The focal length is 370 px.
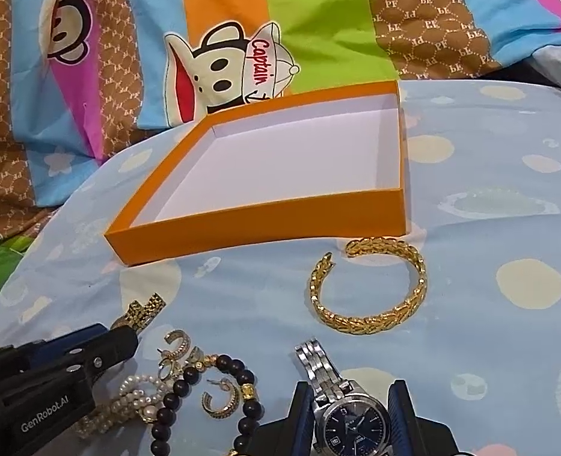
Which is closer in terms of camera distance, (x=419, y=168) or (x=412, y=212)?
(x=412, y=212)

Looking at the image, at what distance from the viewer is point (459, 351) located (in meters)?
0.135

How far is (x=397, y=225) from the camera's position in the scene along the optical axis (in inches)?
7.74

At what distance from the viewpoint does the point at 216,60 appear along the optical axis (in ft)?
1.748

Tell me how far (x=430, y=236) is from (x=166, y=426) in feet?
0.552

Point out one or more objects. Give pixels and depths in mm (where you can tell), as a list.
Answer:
- braided gold bangle [371,290]
- silver watch [350,426]: 100 mm
- box [254,233]: 223 mm

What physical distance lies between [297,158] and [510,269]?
7.87 inches

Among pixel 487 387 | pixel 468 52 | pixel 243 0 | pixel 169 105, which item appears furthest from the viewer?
pixel 169 105

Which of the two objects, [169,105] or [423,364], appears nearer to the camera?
[423,364]

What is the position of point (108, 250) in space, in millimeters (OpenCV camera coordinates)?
(-153, 13, 307)

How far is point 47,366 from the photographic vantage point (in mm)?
128

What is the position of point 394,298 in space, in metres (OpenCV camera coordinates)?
(0.054, 0.033, 0.169)

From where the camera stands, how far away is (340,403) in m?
0.104

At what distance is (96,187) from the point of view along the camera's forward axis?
1.512ft

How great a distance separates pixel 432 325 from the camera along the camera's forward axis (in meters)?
0.150

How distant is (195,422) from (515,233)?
192 millimetres

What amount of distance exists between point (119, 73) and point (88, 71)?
0.291 ft

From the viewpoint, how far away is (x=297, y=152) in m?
0.325
